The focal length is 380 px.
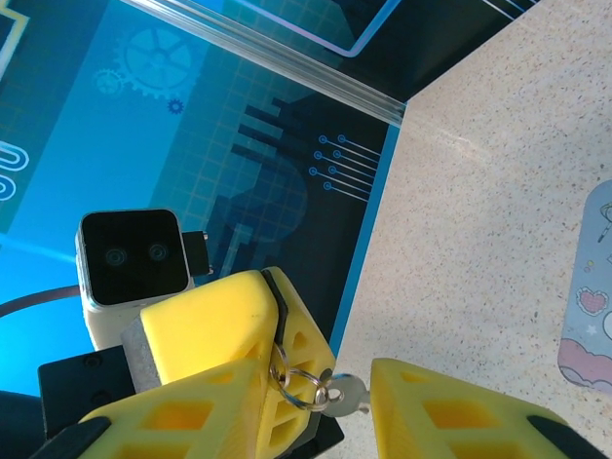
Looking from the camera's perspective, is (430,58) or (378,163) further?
(378,163)

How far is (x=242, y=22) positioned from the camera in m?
0.745

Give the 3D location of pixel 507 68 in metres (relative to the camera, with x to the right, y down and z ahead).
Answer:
(0.269, -0.215, 0.506)

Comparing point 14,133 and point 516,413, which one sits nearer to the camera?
point 516,413

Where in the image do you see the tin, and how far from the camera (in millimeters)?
(595, 309), 218 millimeters

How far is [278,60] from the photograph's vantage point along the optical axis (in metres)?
0.777

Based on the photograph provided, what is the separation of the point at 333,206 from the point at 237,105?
28.2cm

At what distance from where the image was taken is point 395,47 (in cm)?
68.2

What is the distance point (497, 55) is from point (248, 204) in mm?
485

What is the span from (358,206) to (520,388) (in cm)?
53.6

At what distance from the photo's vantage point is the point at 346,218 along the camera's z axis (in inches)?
31.99

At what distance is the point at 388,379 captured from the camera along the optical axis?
7.6 centimetres

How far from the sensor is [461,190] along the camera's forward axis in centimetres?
51.1

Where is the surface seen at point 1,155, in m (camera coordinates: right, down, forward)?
(-0.510, -0.124, 0.639)

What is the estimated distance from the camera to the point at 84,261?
0.161 meters

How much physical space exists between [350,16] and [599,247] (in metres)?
0.568

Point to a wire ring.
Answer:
(306, 379)

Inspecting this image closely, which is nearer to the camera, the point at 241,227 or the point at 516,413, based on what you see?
the point at 516,413

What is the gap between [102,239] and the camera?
167 mm

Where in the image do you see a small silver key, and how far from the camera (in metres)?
(349, 392), 0.095 metres
